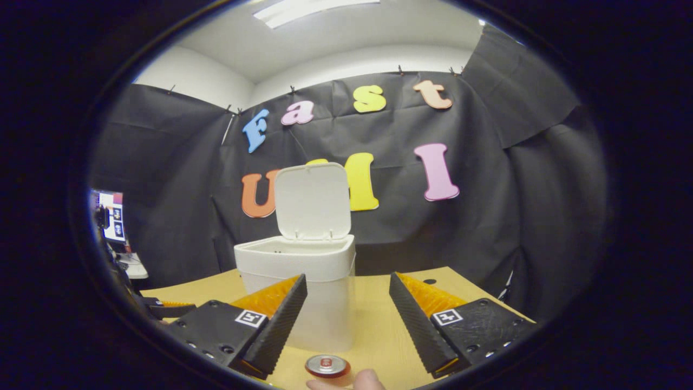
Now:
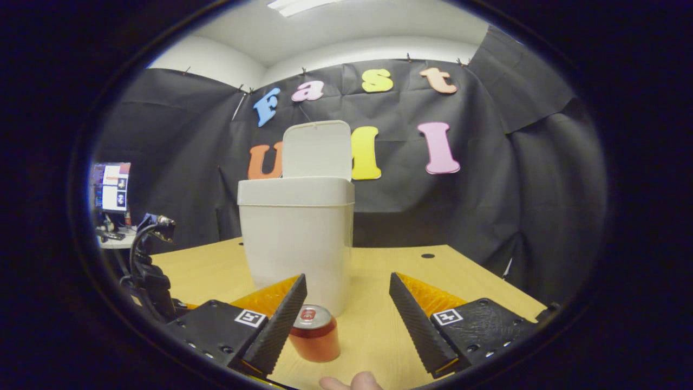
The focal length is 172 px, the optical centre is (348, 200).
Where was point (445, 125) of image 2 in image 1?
[442, 147]
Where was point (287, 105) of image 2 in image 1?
[277, 129]
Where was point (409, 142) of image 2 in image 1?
[406, 167]
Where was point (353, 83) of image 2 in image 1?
[344, 102]
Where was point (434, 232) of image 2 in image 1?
[434, 257]
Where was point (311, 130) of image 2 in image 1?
[303, 174]
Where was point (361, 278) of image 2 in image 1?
[367, 311]
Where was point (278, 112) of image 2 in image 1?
[268, 137]
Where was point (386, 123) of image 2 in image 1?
[381, 147]
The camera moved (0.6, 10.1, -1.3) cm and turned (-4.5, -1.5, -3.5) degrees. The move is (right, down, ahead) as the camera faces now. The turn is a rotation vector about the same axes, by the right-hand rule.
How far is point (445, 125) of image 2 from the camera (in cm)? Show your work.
In image 1: (442, 147)
Lens distortion: too large to triangulate
Estimated depth: about 67.4 cm
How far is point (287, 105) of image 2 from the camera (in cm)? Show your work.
In image 1: (277, 129)
Lens distortion: too large to triangulate
Estimated depth: about 95.5 cm
